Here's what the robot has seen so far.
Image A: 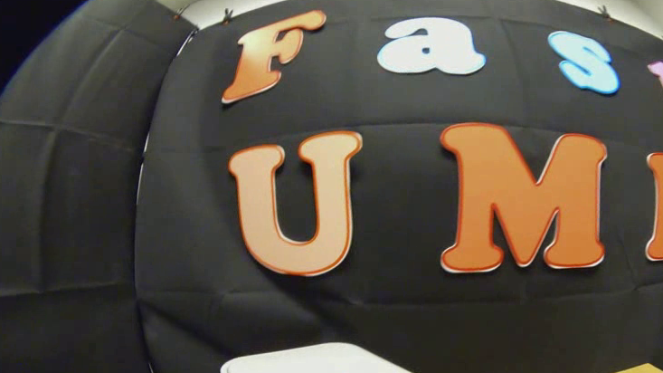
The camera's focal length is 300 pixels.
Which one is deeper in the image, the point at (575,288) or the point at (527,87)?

the point at (527,87)

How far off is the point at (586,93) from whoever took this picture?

approx. 45.7 centimeters

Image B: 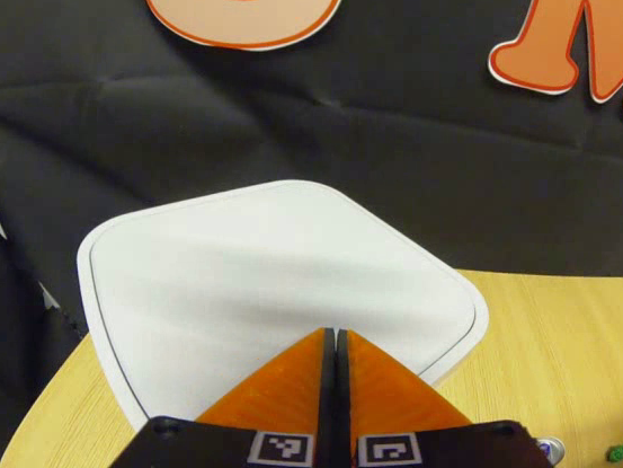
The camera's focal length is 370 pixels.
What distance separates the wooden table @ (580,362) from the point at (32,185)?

approx. 102.3 centimeters

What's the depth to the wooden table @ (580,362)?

approx. 44.7 centimeters

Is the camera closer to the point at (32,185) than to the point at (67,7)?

no

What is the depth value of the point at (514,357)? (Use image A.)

approx. 42.4 centimeters

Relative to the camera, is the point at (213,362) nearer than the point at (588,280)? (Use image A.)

no

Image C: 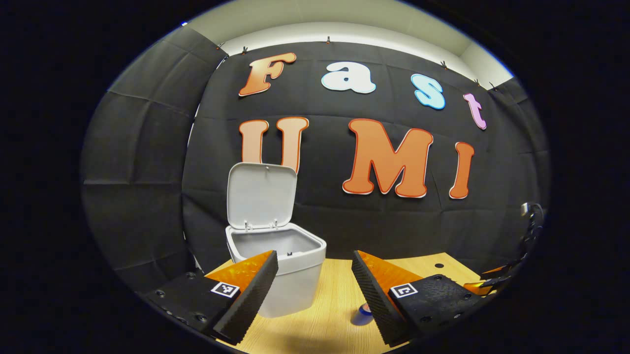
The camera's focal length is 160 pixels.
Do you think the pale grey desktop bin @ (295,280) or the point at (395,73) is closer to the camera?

the pale grey desktop bin @ (295,280)

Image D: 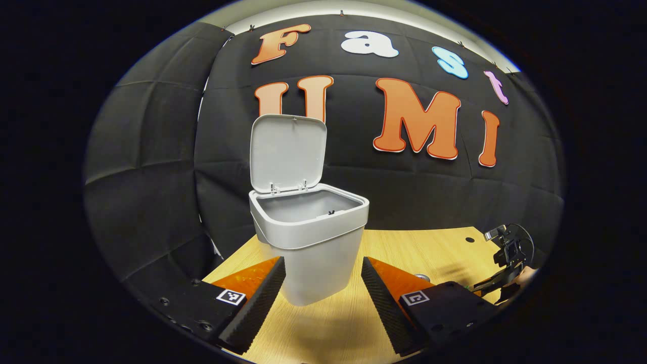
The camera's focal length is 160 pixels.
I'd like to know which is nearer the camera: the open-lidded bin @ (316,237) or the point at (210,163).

the open-lidded bin @ (316,237)

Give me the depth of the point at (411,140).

approx. 50.1 centimeters

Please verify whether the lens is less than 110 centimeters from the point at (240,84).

yes

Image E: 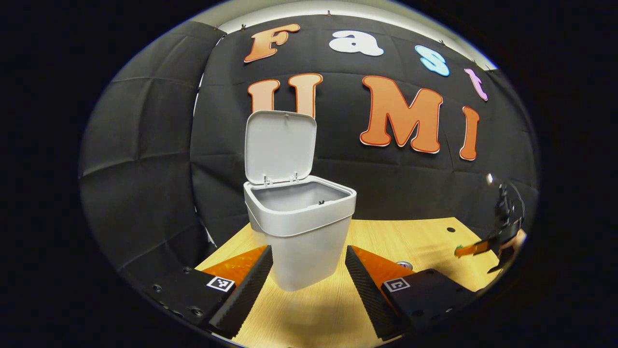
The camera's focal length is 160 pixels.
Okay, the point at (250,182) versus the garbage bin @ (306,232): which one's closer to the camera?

the garbage bin @ (306,232)

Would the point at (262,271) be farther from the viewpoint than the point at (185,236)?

no

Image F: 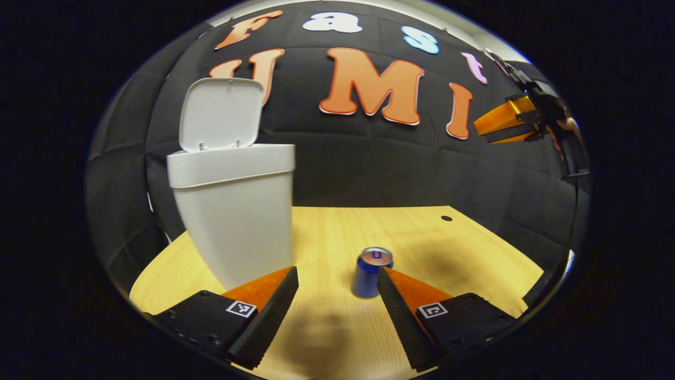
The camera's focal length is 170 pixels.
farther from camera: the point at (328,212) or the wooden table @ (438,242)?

the point at (328,212)

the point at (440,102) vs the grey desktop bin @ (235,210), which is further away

the point at (440,102)

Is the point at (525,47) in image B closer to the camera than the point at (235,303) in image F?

no

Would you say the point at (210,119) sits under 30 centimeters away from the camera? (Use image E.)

no

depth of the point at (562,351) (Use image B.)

approx. 47.4 centimeters

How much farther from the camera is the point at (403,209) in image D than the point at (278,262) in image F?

29.9 centimeters

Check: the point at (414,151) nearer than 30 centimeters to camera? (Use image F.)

no

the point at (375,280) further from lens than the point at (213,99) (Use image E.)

no

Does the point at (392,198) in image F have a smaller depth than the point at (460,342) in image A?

no

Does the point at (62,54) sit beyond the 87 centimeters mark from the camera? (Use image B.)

no

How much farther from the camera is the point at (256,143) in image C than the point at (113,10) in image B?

28.9 centimeters

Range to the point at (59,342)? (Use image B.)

approx. 70.2 centimeters

